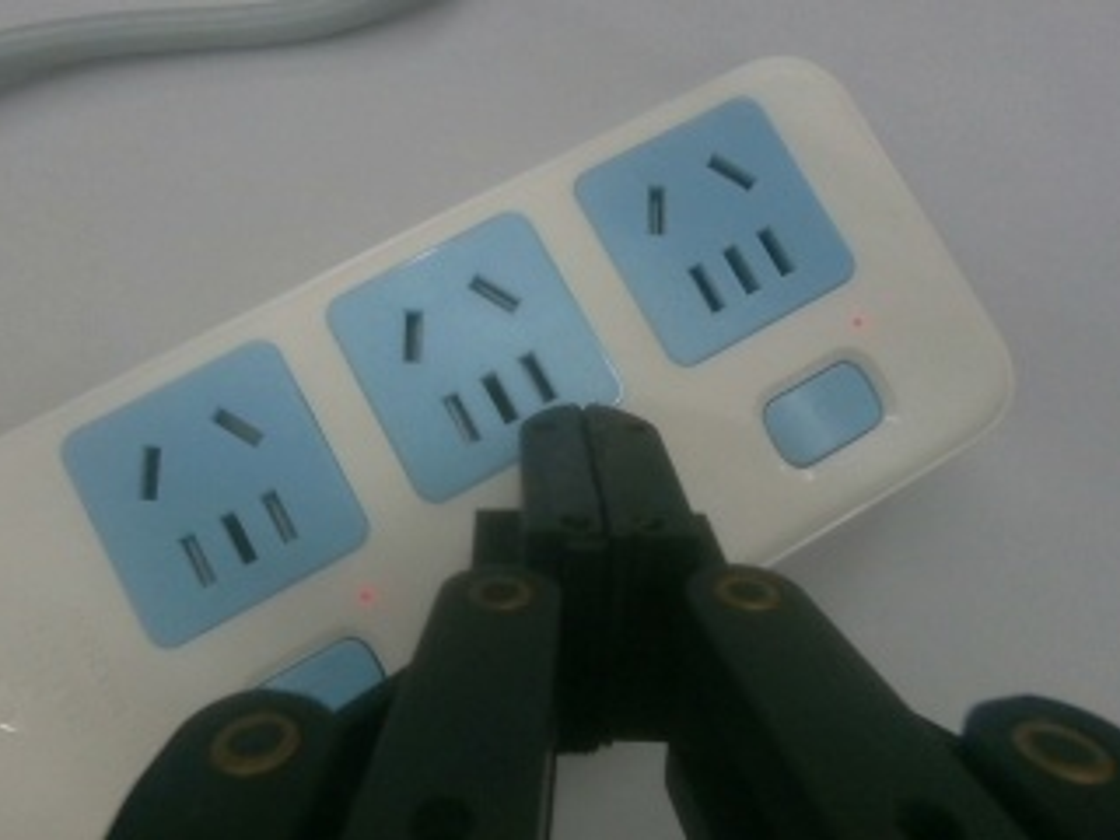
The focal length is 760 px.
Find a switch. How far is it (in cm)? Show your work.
Position in the image: (820, 411)
Edge pixels: (775, 439), (874, 386)
Size in the image = √((874 - 775)² + (439 - 386)²) = 112 px
True size ≈ 1.8 cm
Depth = focal length × true size / size in the image = 760 × 1.8 / 112 = 12.2 cm
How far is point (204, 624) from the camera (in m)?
0.106
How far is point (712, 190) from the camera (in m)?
0.119
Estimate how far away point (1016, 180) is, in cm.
15.5
